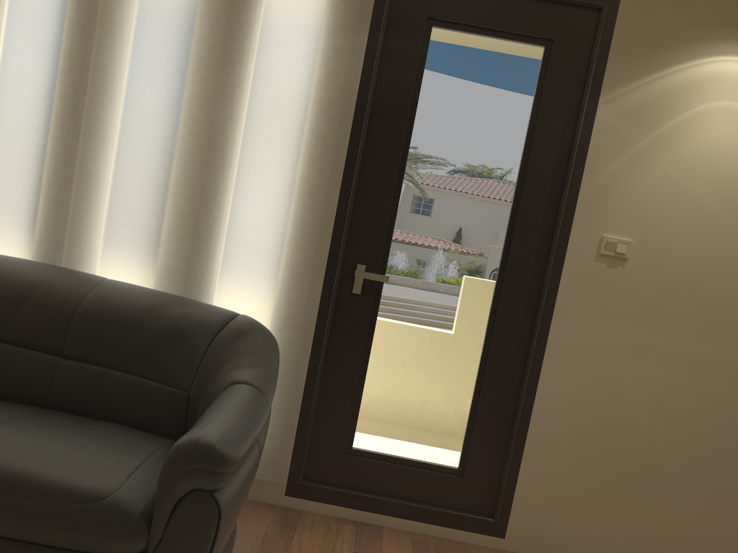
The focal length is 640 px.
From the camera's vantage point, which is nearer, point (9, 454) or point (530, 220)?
point (9, 454)

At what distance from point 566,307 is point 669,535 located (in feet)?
3.69

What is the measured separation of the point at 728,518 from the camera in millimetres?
2828

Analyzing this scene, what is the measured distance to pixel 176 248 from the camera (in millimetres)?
2799

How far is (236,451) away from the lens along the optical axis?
6.08 feet

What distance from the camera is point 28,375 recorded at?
240cm

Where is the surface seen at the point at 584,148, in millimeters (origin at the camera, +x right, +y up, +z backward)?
(919, 544, -2720)

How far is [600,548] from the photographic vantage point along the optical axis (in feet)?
9.38

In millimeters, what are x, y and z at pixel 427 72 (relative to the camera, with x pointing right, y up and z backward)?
(255, 886, -2771)

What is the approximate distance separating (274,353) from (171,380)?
0.41m

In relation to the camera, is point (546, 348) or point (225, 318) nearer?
point (225, 318)

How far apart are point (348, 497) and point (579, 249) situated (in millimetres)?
1503

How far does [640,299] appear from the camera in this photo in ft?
9.07

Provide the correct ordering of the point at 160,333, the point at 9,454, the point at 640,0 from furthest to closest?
the point at 640,0
the point at 160,333
the point at 9,454

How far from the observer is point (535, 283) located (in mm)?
2797

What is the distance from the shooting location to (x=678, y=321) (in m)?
2.76

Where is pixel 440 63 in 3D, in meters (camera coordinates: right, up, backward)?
(0.31, 0.93, -2.77)

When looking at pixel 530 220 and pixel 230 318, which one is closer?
pixel 230 318

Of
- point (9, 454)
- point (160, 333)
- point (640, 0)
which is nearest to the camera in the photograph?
point (9, 454)

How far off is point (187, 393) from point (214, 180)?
93 centimetres

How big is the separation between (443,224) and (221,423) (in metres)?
1.35

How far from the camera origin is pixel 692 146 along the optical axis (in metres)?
2.70

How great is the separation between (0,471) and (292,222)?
4.68ft
